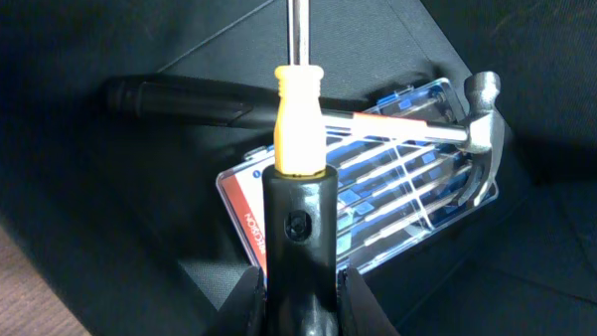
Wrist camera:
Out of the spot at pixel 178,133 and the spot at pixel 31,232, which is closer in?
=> The nearer to the camera, of the spot at pixel 178,133 and the spot at pixel 31,232, is the spot at pixel 31,232.
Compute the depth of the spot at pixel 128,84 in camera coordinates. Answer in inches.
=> The spot at pixel 128,84 appears at a camera distance of 5.5 inches.
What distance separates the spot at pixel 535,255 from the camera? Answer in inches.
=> The spot at pixel 535,255 has a depth from the camera of 5.5 inches.
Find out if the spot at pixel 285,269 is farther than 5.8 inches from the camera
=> no
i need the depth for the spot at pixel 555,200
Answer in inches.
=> The photo places the spot at pixel 555,200 at a depth of 6.4 inches.
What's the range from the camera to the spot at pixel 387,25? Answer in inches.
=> From the lens, the spot at pixel 387,25 is about 7.1 inches away.
